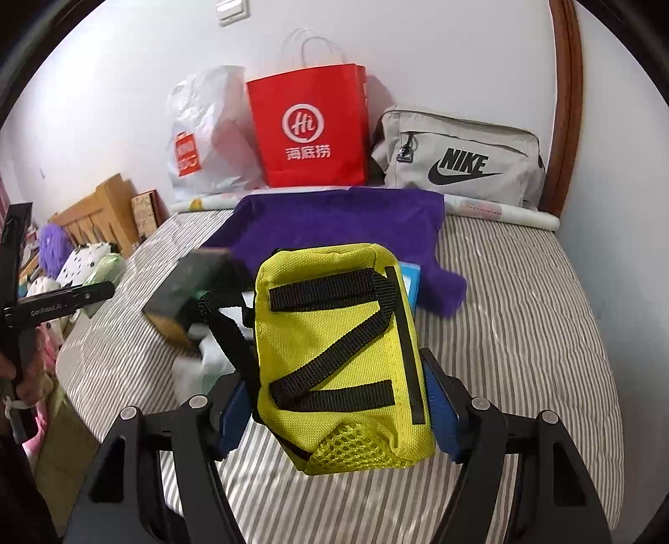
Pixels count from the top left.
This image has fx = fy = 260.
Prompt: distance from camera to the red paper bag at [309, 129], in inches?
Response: Approx. 17.5in.

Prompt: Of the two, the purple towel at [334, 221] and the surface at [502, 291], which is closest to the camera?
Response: The surface at [502, 291].

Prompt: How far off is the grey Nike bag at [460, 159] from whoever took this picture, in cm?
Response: Approx. 39.1cm.

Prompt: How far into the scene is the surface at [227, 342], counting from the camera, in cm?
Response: Approx. 9.6cm.

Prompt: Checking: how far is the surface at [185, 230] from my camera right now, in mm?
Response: Approx. 486mm.

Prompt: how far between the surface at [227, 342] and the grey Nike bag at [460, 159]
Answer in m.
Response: Approx. 0.468m.

